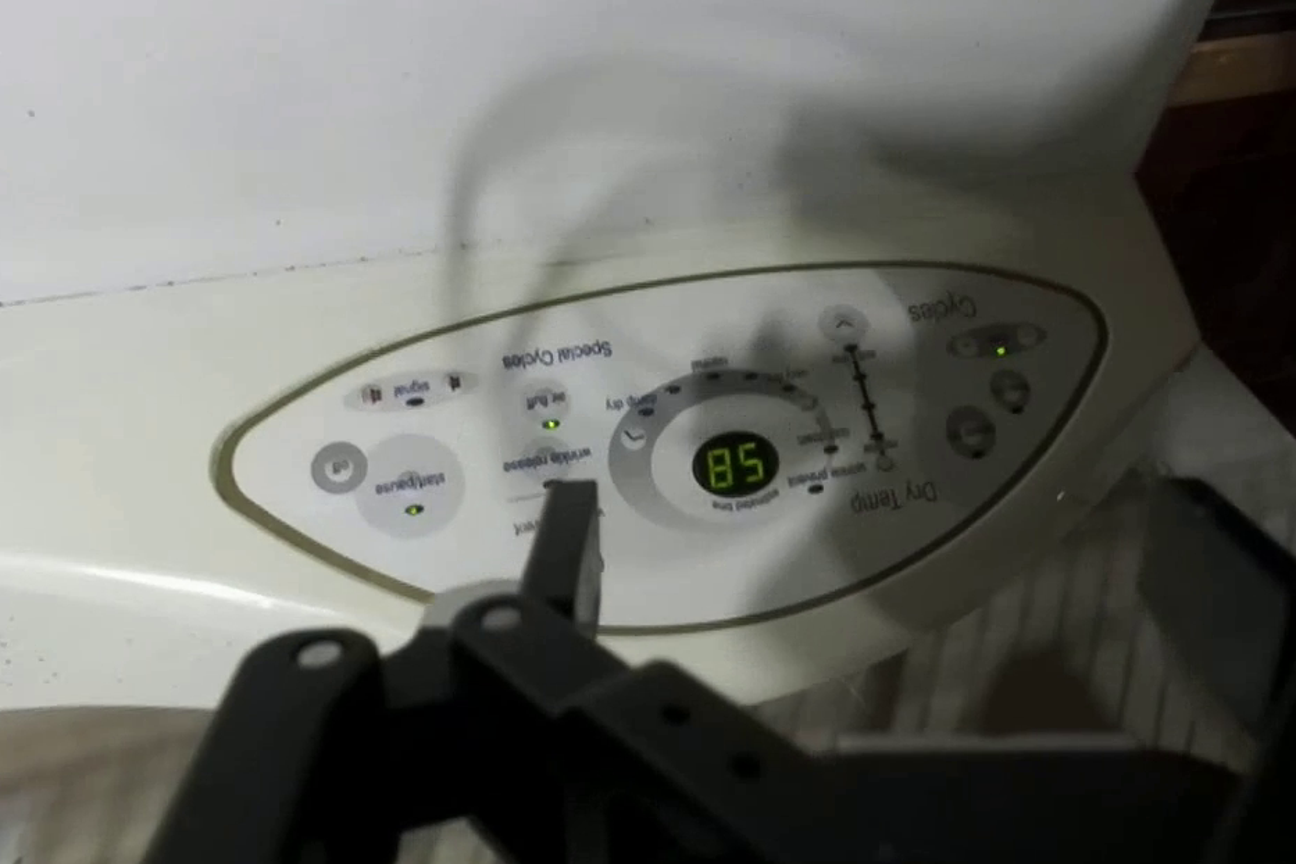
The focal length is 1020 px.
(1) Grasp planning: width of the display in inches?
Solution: 1.3
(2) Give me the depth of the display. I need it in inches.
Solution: 15.1
